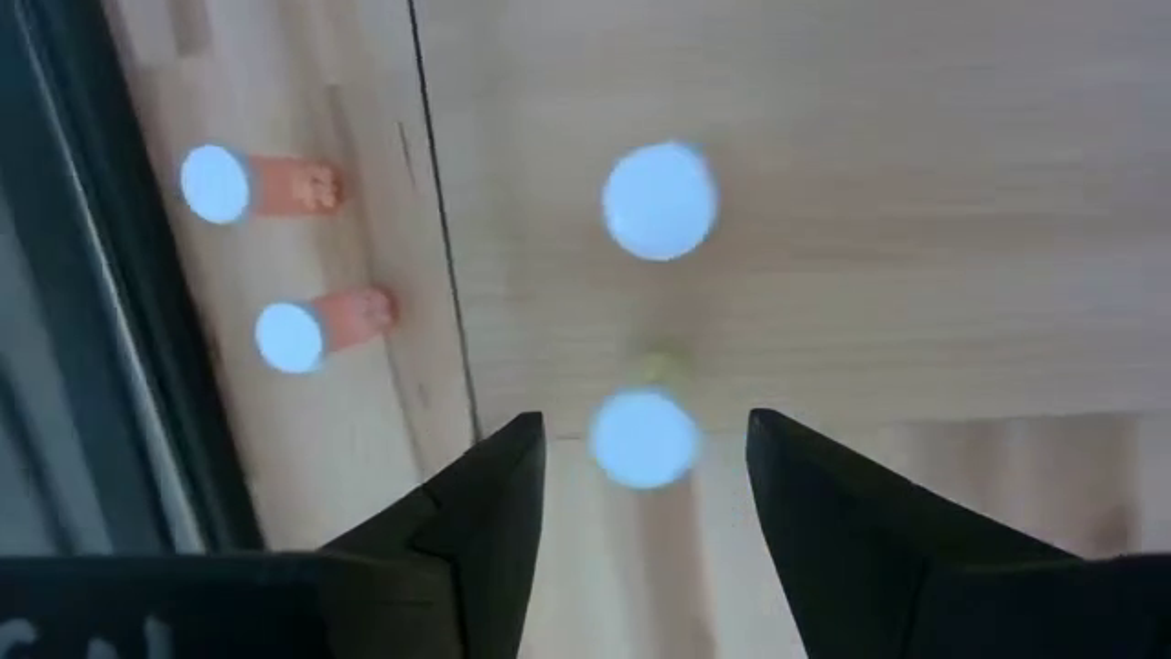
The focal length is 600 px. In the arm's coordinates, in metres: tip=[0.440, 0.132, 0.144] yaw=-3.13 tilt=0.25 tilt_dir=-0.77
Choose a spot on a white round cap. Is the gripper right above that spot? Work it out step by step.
White round cap: at (661, 194)
Where the gripper would land: (660, 386)
Offset right in the picture ~ 0.001 m
Offset up in the picture ~ 0.046 m
Picture right, in the arm's axes = (cos(yaw), sin(yaw)) = (cos(-3.13), sin(-3.13)) = (-1.000, -0.012)
Picture up, in the arm's axes = (-sin(yaw), cos(yaw)) = (0.012, -1.000)
Move = offset right * picture right + offset up * picture up = 0.001 * (-1.000, -0.012) + 0.046 * (0.012, -1.000) = (0.000, -0.046) m
Goal = tip + move = (0.440, 0.132) + (0.000, -0.046) = (0.440, 0.086) m
Distance to move = sqrt(0.000**2 + (-0.046)**2) = 0.046 m
Lined up (within 0.02 m)? 0.046 >= 0.02, so no
